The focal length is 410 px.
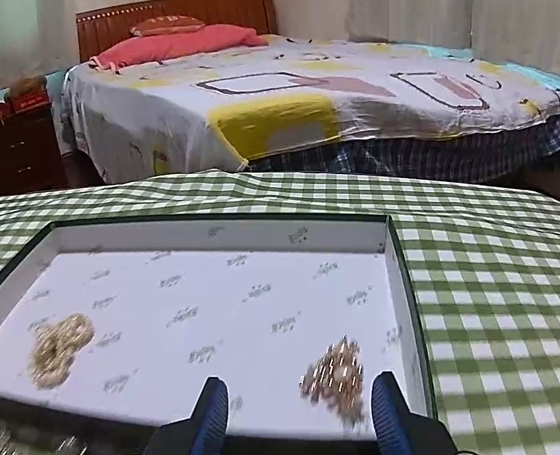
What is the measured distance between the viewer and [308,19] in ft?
8.038

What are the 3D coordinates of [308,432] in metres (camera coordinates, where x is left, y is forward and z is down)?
(-0.015, 0.196, 0.108)

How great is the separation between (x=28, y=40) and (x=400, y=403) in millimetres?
2596

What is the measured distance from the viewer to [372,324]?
268mm

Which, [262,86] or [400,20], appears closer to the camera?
[262,86]

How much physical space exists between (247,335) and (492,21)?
1723mm

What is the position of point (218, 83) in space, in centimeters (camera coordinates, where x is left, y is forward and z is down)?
(12.9, 81.2, -30.4)

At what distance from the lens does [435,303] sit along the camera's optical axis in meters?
0.286

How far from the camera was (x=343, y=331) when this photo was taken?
263 millimetres

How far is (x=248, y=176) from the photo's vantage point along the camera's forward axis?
54.4 cm

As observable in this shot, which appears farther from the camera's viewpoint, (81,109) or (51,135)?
(51,135)

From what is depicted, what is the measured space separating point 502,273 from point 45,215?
51.5cm

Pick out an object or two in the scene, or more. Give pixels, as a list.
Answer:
- gold chain [61, 341]

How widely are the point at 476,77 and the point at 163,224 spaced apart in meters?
1.164

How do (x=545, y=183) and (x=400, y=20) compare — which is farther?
(x=400, y=20)

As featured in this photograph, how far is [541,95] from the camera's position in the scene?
43.98 inches

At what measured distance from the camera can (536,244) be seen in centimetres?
35.5

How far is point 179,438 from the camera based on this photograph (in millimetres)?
82
